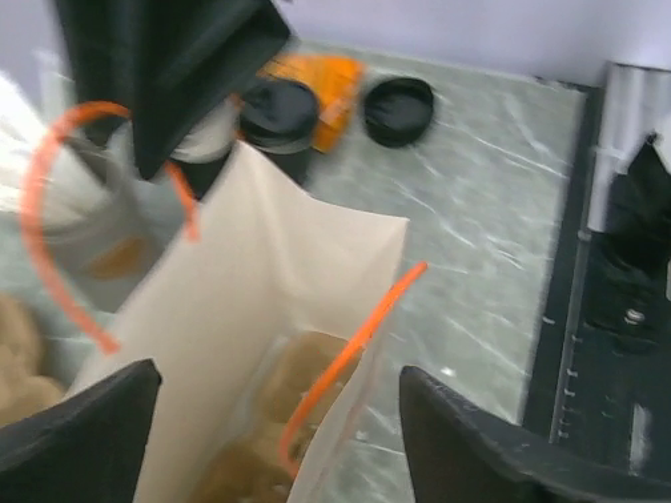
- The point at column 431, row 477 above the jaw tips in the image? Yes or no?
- No.
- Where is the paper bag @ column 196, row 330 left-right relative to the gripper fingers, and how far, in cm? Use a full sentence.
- With respect to the gripper tips, the lateral displacement of the paper bag @ column 196, row 330 is 6.0 cm left.
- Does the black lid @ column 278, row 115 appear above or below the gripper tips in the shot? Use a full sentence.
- The black lid @ column 278, row 115 appears above the gripper tips in the shot.
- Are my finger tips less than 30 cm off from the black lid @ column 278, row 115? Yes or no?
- no
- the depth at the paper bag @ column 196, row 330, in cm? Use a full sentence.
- The z-distance from the camera to the paper bag @ column 196, row 330 is 33.4 cm.
